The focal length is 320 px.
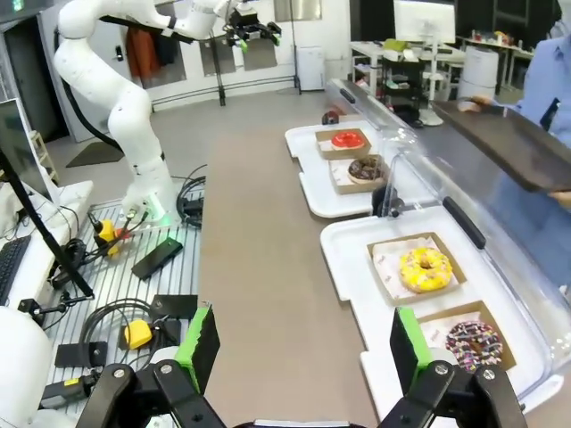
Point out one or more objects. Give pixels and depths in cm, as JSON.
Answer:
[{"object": "sprinkled donut", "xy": [473, 343], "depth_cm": 39.1}, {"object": "yellow donut", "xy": [426, 267], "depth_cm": 53.0}]

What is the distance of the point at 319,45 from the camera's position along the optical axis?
12.616 ft

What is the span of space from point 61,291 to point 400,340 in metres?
0.960

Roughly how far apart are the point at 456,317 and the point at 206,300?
1.378 ft

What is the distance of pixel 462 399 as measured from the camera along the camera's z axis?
0.079 m

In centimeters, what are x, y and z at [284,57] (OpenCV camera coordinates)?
(-2.8, -218.0, 392.7)

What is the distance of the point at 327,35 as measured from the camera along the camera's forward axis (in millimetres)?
3773

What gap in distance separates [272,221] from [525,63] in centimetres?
590.1

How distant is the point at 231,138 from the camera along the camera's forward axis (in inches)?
41.47

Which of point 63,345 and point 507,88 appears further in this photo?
point 507,88

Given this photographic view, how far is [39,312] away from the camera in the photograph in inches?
25.36

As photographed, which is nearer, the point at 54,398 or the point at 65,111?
the point at 54,398

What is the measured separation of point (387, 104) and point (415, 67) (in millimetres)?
494

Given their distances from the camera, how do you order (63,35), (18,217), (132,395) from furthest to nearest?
(18,217) → (63,35) → (132,395)

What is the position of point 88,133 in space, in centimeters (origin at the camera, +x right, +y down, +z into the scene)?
(-271.7, -121.3, 376.3)

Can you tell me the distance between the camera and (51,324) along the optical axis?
65.6 cm

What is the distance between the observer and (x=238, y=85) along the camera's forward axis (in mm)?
4085

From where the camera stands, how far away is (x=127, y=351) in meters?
0.612
